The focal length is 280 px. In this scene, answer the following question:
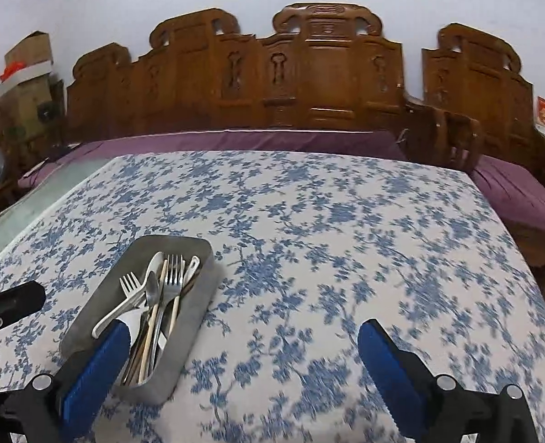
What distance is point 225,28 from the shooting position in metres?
1.186

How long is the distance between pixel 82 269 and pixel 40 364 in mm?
183

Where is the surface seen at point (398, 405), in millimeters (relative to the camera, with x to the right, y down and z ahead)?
(45, 60, 74)

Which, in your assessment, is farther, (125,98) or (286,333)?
(125,98)

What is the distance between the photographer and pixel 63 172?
31.20 inches

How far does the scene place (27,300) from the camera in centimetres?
10.7

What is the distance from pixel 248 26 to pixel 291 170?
1049mm

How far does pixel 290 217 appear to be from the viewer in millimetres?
475

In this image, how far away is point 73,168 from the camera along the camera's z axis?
2.661ft

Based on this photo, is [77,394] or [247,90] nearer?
[77,394]

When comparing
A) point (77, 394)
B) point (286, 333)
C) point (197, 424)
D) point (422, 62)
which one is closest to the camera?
point (77, 394)

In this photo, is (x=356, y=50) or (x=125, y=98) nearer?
(x=356, y=50)

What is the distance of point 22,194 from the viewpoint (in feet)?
3.912

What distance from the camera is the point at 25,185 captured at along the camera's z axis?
1138 mm

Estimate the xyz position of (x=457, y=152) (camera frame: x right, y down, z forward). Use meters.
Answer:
(0.625, -0.240, 0.778)

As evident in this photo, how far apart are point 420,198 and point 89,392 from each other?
0.593 m

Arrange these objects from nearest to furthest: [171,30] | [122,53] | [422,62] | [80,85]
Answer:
[422,62], [171,30], [122,53], [80,85]

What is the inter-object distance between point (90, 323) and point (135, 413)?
0.118 m

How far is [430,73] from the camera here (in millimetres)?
1062

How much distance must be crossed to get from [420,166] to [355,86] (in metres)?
0.707

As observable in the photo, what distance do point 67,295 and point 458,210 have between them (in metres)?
0.719

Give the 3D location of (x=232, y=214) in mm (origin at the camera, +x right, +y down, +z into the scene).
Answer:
(-71, -12, 492)

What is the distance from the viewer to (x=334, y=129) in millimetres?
1260
